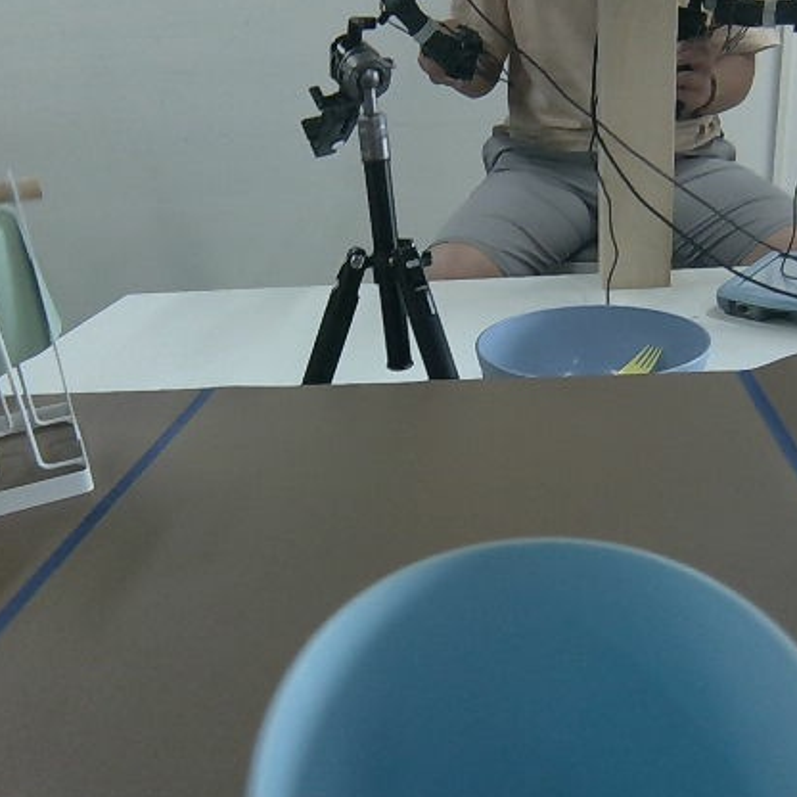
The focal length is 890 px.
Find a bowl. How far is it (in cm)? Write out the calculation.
Pixel: (583, 340)
Endpoints: (475, 344), (707, 335)
Span in pixels = √((707 − 475)² + (344 − 335)²) = 232 px
Actual span ≈ 19.8 cm
Distance = focal length × actual span / span in pixels = 890 × 19.8 / 232 = 76.0 cm
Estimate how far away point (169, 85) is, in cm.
238.1
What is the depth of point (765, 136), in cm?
241.2
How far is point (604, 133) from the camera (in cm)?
116.7
